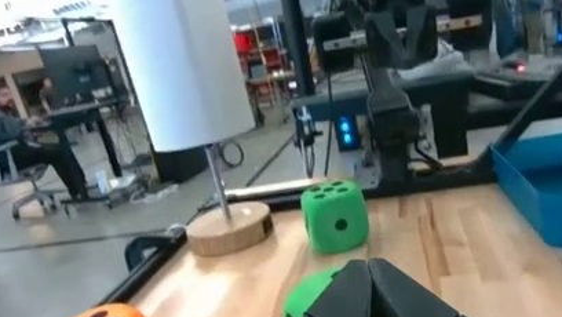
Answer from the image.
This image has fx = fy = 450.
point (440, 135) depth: 1.07 m
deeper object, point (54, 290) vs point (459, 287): Point (54, 290)
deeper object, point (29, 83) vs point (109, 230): Point (29, 83)
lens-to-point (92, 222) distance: 4.26 m
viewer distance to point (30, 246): 3.98 m
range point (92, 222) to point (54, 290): 1.34 m
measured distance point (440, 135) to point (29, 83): 5.61 m
